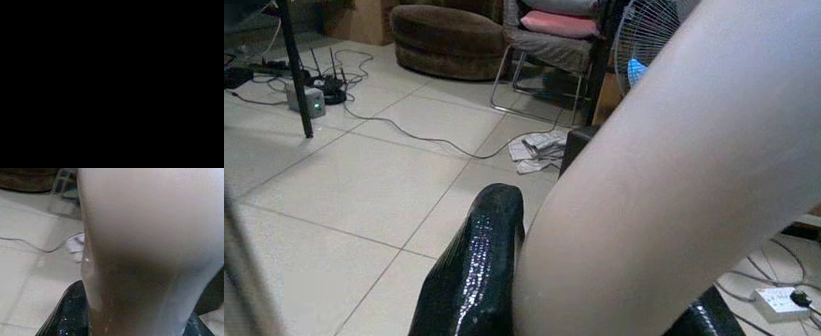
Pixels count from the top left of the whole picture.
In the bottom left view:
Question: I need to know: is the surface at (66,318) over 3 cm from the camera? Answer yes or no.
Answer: yes

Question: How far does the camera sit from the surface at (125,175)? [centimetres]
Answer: 5.4 cm

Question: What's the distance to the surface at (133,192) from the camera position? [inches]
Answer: 2.1 in

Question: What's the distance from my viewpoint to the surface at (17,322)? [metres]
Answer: 0.882 m

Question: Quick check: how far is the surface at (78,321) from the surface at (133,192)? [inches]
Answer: 1.3 in

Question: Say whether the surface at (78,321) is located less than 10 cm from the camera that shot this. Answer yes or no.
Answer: yes

